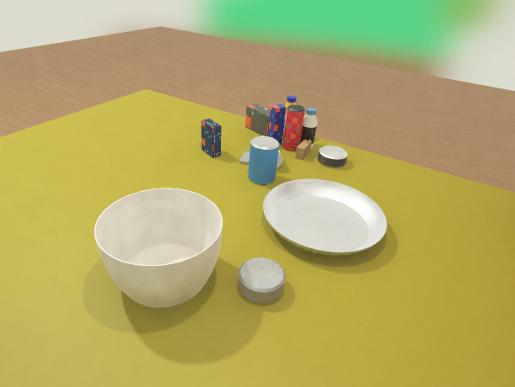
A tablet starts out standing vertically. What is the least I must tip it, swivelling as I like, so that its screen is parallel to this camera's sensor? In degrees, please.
33 deg.
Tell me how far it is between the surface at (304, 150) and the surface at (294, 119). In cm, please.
9.7 centimetres.
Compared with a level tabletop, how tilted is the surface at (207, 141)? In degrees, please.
90 deg.
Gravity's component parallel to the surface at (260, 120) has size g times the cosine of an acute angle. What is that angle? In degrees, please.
0 deg.
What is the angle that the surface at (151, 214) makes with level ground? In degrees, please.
81 deg.
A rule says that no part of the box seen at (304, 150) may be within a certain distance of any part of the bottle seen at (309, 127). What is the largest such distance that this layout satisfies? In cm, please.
1.5 centimetres.
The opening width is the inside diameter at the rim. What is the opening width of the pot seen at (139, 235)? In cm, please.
20.4 centimetres.
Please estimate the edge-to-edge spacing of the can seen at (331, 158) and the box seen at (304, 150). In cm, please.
3.4 centimetres.
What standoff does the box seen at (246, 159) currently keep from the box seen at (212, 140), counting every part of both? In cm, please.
6.4 centimetres.
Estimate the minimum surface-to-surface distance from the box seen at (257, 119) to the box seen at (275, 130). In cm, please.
3.1 centimetres.
